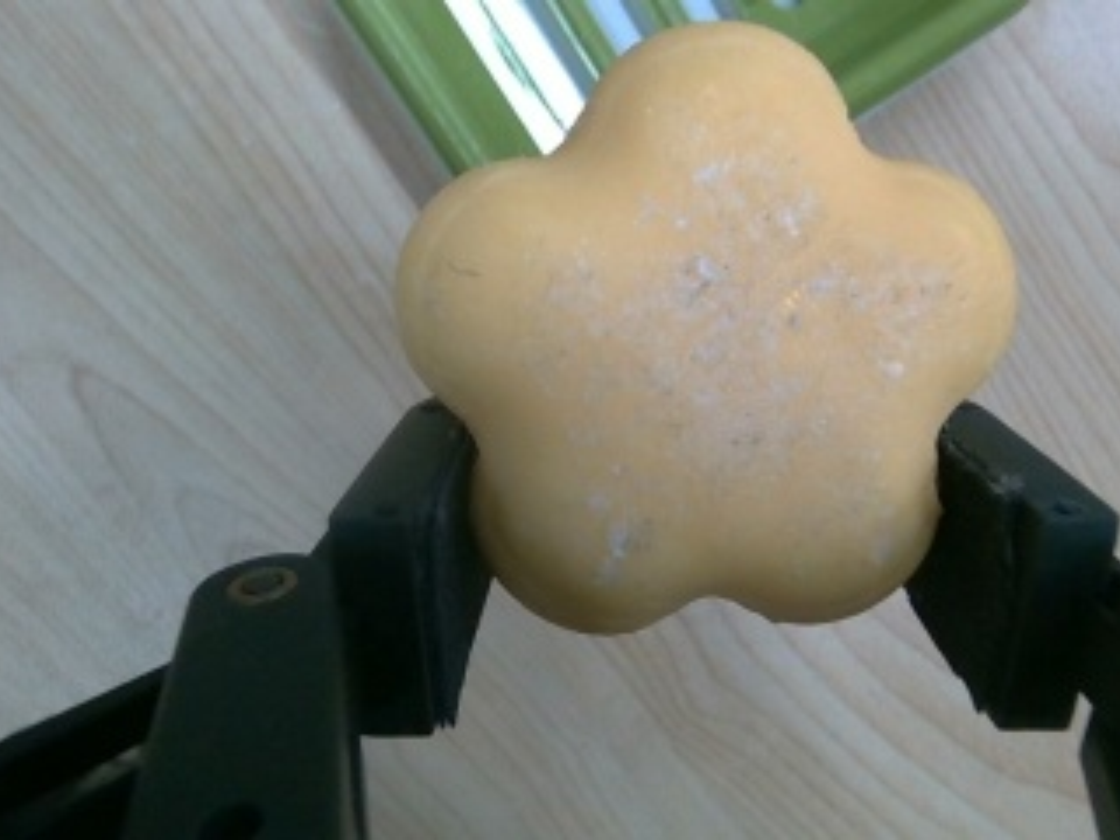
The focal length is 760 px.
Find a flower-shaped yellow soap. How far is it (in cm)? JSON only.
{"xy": [705, 295], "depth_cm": 6.8}
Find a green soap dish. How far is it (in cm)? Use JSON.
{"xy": [491, 61], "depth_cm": 12.8}
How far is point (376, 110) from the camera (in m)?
0.15
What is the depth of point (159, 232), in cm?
14.7
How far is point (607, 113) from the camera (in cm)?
6.9
